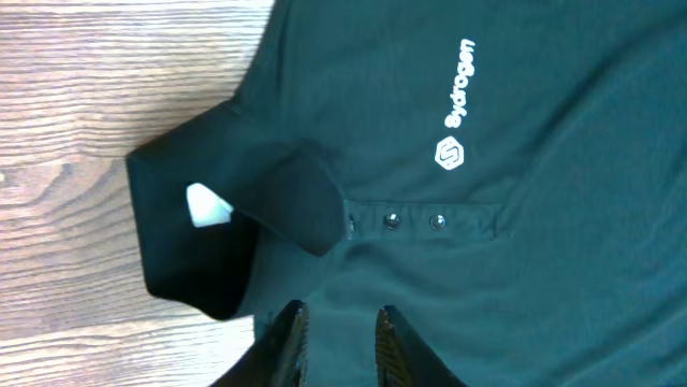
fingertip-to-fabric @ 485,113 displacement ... 11.1 centimeters to the right, 0.9 centimeters up, 20.3 centimeters forward
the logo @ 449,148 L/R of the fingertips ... right
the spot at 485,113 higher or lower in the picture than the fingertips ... higher
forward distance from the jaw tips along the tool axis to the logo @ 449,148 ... 19.2 centimeters
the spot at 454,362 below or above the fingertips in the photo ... below
